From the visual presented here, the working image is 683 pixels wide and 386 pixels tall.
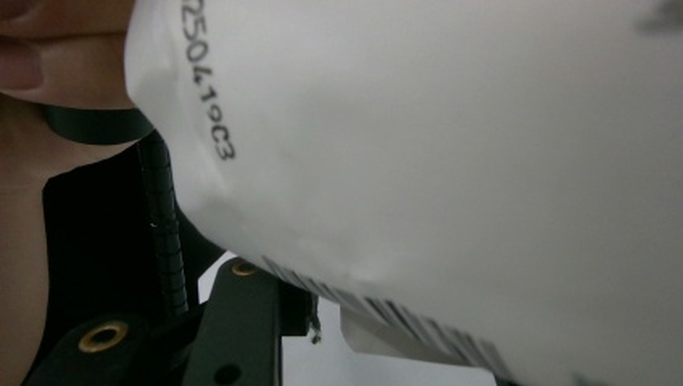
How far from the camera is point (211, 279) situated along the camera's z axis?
397 millimetres

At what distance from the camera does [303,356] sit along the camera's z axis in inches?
9.15

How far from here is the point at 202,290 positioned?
1.285 ft
